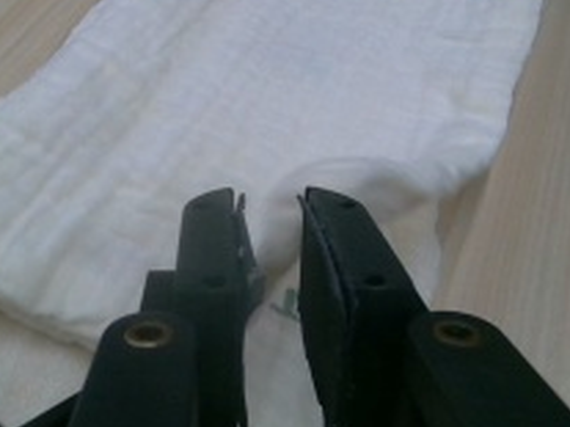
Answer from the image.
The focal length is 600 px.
Q: What distance separates the cloth at pixel (287, 48) from the surface at (128, 257) (cm)?
A: 9.8
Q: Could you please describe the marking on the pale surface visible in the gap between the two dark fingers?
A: There is a small, blurry green marking there.
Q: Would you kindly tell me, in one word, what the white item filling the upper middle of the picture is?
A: Cloth
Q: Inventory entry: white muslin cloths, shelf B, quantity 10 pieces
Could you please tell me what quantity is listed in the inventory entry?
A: 10 pieces
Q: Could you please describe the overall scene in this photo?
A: A black two-fingered gripper reaches in from the bottom of the picture towards a white cloth. The cloth is spread out with a fold in it, and it lies on a light surface with a wood-like grain.
Q: Estimate the distance between the camera and the cloth at pixel (287, 48). [cm]
A: 20.5
